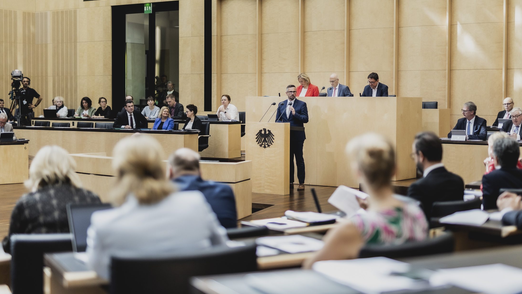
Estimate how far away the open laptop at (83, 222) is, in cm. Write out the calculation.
Endpoints: (84, 203), (84, 251)
Physical size ~ 21.3 cm
Size in the image = 251 - 203 = 48 px
Focal length ~ 630 px
Depth = focal length * physical size / size in the image = 630 * 21.3 / 48 = 279.6 cm
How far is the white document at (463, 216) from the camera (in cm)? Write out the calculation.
Endpoints: (439, 219), (488, 219)
Physical size ~ 25.5 cm
Size in the image = 488 - 439 = 49 px
Depth = focal length * physical size / size in the image = 630 * 25.5 / 49 = 327.9 cm
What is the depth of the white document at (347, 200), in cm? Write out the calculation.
Endpoints: (335, 190), (360, 207)
Physical size ~ 15.8 cm
Size in the image = sqrt((360 - 335)**2 + (207 - 190)**2) = 30 px
Depth = focal length * physical size / size in the image = 630 * 15.8 / 30 = 331.8 cm
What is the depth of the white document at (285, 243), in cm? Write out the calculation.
Endpoints: (258, 244), (321, 240)
Physical size ~ 27.7 cm
Size in the image = sqrt((321 - 258)**2 + (244 - 240)**2) = 63 px
Depth = focal length * physical size / size in the image = 630 * 27.7 / 63 = 277.0 cm
